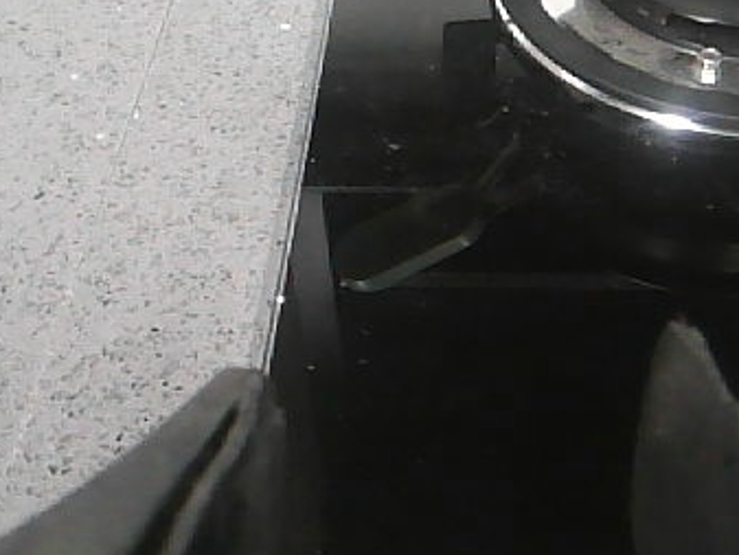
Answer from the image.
Compare point [237, 172] with point [91, 472]: which one is closer to the camera?
Point [91, 472]
From this vantage point, how far off is point [709, 110]? Measure in centimeters. A rough figure will do.
33 cm
What's the distance from my viewpoint to point [382, 452]? Measure in centimeters. A rough figure will do.
27 cm
Which of point [367, 523] and point [259, 202] is at the greater distance from the camera?
Point [259, 202]
